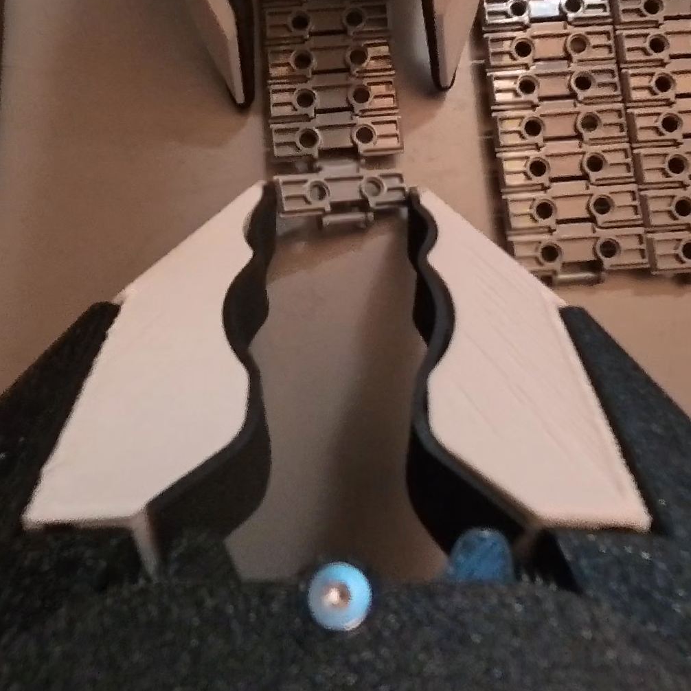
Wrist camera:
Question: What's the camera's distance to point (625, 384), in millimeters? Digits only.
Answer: 81

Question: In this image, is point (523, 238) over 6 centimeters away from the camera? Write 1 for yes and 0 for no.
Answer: 1

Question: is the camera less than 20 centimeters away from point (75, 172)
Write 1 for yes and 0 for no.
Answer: 1

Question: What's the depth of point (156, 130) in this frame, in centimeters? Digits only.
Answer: 15.7

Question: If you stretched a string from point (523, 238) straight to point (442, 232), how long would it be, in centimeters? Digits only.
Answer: 4.8

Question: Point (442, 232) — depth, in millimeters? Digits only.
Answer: 112

